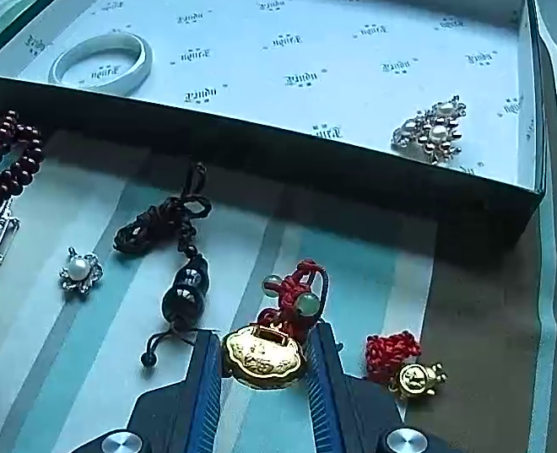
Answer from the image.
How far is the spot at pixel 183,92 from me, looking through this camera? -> ~292 mm
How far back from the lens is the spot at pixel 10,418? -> ~181 mm
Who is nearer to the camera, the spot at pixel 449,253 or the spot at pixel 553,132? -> The spot at pixel 449,253
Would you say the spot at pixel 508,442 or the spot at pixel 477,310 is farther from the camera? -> The spot at pixel 477,310
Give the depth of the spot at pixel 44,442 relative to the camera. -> ~176 mm
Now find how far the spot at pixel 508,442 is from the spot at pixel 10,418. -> ~197 mm
